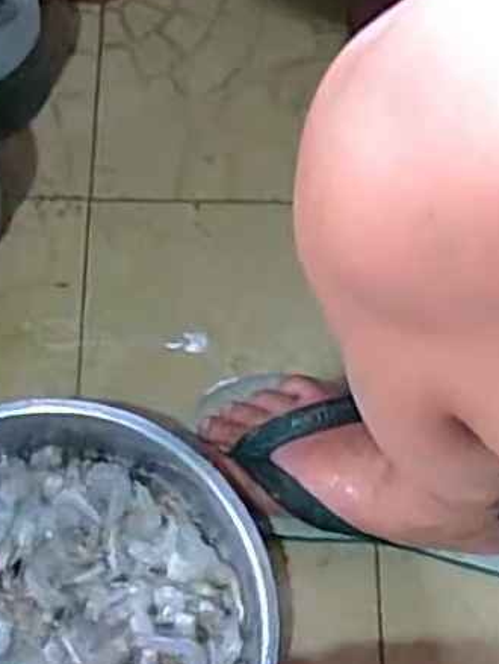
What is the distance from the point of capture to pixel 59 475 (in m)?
0.585

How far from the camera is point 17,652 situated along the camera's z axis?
543mm

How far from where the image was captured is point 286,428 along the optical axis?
585 mm

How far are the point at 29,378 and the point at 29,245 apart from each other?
0.104 metres

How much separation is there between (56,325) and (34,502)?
0.139 m

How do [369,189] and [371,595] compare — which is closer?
[369,189]

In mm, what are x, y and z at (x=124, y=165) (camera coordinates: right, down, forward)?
(-95, -125, 724)

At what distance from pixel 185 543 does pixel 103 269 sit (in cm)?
21.8

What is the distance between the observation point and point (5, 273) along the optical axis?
67.6cm

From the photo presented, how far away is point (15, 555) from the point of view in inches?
22.19

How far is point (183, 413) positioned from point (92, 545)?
0.116m

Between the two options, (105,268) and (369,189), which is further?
(105,268)

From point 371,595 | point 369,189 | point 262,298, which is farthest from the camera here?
point 262,298

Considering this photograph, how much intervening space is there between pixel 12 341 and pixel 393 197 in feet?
1.569

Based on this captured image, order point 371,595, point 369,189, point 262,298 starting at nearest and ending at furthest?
point 369,189 → point 371,595 → point 262,298

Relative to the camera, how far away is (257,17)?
2.564 feet

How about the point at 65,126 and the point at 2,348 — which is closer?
the point at 2,348

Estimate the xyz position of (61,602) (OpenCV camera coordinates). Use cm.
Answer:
(-11.5, 16.5, 55.6)

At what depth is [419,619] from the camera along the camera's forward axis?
0.593 m

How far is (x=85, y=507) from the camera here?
580 millimetres

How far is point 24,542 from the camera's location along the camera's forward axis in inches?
22.38

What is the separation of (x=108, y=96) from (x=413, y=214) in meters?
0.580

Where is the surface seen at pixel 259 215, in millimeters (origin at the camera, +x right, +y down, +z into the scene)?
(6, -85, 705)
